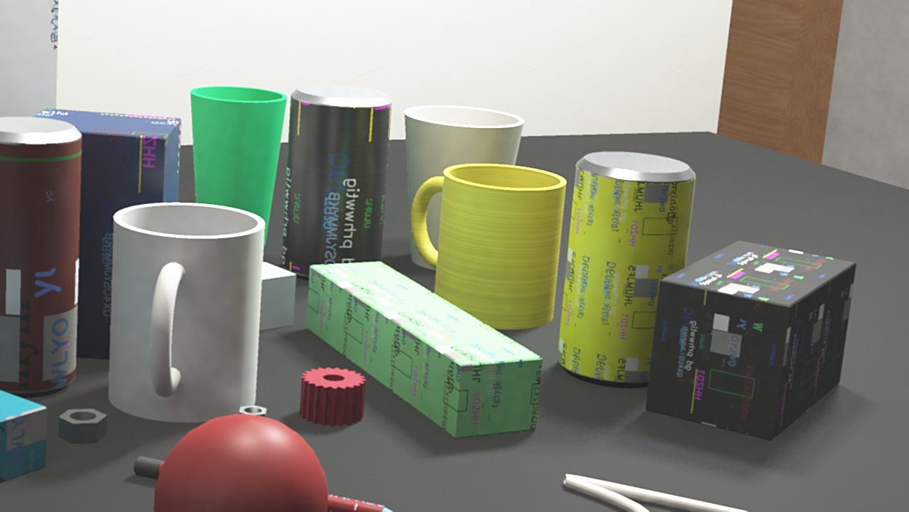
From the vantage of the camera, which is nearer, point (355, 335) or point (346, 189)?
point (355, 335)

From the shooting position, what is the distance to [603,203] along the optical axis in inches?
35.52

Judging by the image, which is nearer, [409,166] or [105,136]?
[105,136]

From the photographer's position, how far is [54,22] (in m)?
0.93

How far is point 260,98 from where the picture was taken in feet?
3.86

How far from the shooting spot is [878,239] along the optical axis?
4.450ft

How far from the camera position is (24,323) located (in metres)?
0.82

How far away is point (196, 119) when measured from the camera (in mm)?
1135

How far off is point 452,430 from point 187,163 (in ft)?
2.19

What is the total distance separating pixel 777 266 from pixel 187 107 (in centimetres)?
73.1

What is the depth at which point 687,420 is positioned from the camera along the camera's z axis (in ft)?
2.89

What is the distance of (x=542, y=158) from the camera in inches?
62.45

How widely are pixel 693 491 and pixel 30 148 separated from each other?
354 millimetres

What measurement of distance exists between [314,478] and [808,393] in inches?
14.46

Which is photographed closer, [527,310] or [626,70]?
[527,310]

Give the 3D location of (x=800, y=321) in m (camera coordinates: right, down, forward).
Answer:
(0.179, 0.034, 0.864)

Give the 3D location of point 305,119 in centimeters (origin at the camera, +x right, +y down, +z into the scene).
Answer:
(-9.5, -8.7, 106.6)
